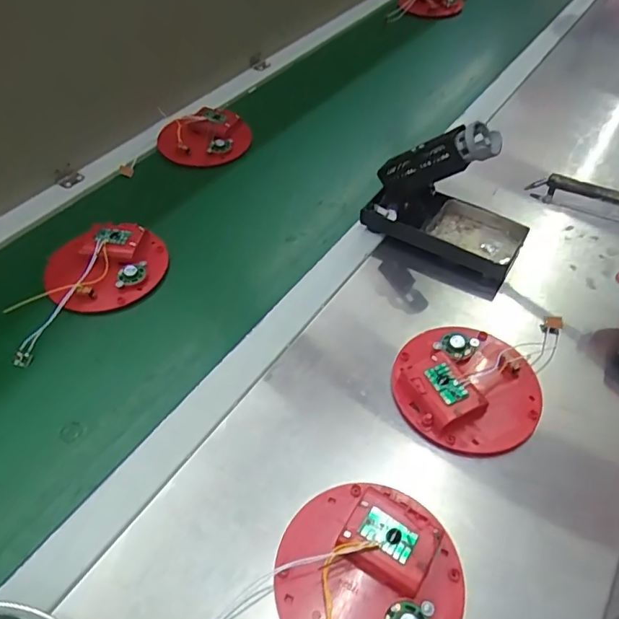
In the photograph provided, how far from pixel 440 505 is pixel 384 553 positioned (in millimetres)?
65

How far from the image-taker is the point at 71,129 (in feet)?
3.374

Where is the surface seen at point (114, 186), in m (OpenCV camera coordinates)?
(-0.253, -0.159, 0.670)

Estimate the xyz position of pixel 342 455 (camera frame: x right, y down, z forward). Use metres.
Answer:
(0.026, 0.115, 0.402)

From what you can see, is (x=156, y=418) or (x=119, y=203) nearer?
(x=156, y=418)

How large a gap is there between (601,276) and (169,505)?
1.539ft

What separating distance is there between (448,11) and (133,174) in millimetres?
802

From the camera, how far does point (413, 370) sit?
429 millimetres

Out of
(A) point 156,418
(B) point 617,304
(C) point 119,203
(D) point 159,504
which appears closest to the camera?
(D) point 159,504

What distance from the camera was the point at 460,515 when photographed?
1.205 ft

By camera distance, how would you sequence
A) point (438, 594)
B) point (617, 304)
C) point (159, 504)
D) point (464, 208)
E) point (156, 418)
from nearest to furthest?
point (438, 594) → point (159, 504) → point (156, 418) → point (617, 304) → point (464, 208)

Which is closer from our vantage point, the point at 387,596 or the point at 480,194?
the point at 387,596

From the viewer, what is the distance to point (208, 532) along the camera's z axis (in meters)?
0.359

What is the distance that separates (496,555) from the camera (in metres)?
0.346

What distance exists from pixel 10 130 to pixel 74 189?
1.645ft

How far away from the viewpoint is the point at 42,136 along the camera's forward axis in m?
1.038

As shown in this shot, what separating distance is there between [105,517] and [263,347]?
18.6 centimetres

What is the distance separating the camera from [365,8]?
1.134 meters

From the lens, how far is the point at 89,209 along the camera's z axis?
64.8 centimetres

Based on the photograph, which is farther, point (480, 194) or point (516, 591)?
point (480, 194)

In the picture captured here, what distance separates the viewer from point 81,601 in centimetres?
33.3

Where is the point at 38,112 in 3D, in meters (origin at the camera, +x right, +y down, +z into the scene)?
(-0.524, -0.382, 1.004)

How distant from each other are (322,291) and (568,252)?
274 mm
